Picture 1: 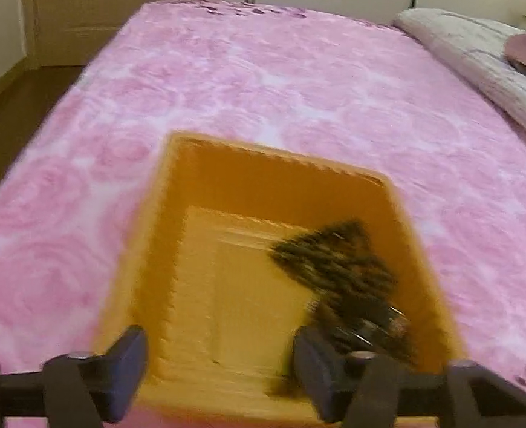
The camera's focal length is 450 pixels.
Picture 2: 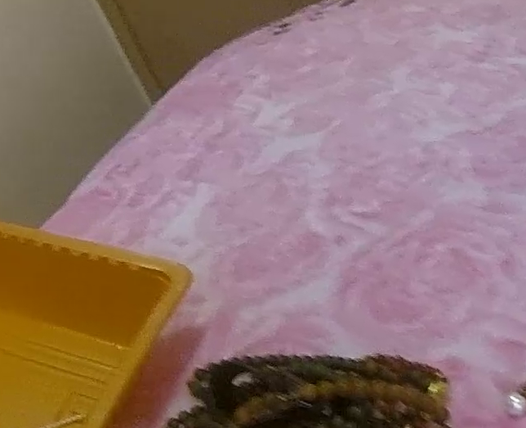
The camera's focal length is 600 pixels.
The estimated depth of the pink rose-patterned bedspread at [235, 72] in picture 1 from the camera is 77.3 centimetres.
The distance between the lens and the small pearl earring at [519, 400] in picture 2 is 24.1 centimetres.
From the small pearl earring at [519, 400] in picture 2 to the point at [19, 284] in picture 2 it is 35.5 centimetres.
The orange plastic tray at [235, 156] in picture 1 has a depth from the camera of 39.4 centimetres.
